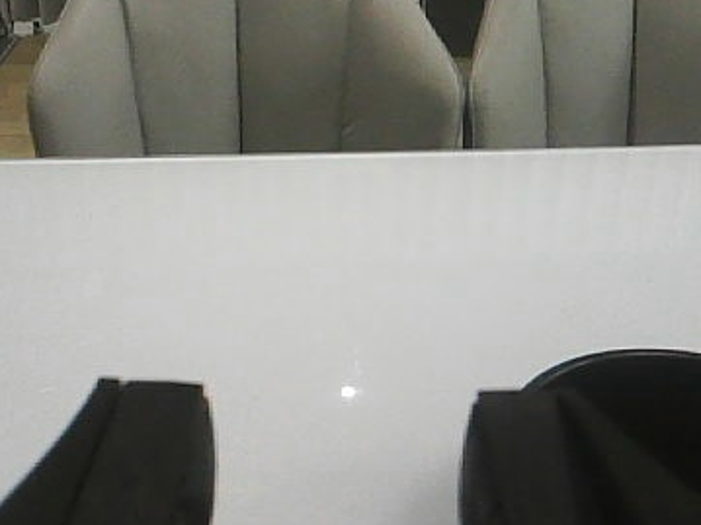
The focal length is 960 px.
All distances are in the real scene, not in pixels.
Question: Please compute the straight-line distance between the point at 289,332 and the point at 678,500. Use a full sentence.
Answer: The point at 289,332 and the point at 678,500 are 54.9 cm apart.

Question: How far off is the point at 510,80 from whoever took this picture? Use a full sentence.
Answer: The distance between the lens and the point at 510,80 is 112.6 cm.

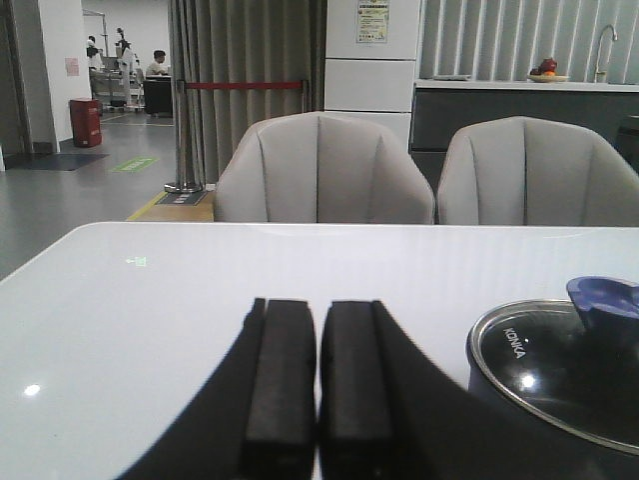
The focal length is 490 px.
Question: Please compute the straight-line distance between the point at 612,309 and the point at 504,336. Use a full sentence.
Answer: The point at 612,309 and the point at 504,336 are 7.5 cm apart.

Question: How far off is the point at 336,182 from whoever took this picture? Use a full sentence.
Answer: The distance between the lens and the point at 336,182 is 116.4 cm.

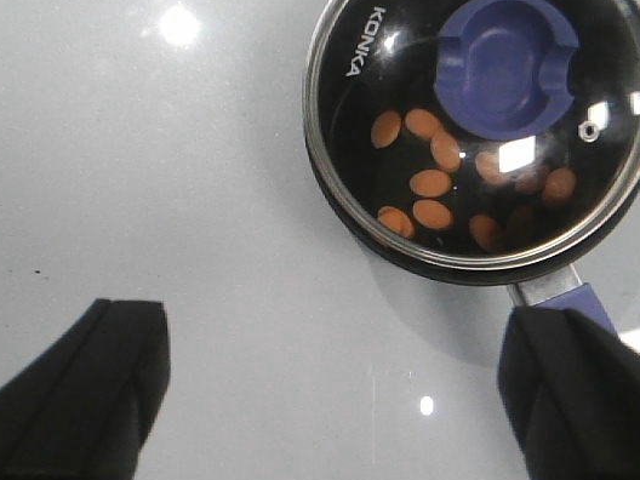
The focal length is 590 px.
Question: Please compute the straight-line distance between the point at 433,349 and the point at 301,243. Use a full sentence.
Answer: The point at 433,349 and the point at 301,243 are 10.6 cm apart.

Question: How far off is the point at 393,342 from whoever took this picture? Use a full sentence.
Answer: The distance between the lens and the point at 393,342 is 37.5 cm.

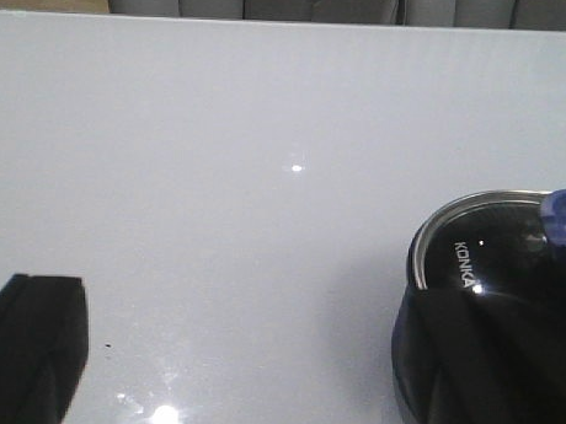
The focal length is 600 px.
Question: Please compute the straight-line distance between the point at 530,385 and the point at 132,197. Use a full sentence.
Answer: The point at 530,385 and the point at 132,197 are 47.2 cm apart.

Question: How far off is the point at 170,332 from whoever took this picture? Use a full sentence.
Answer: The distance between the lens and the point at 170,332 is 41.9 cm.

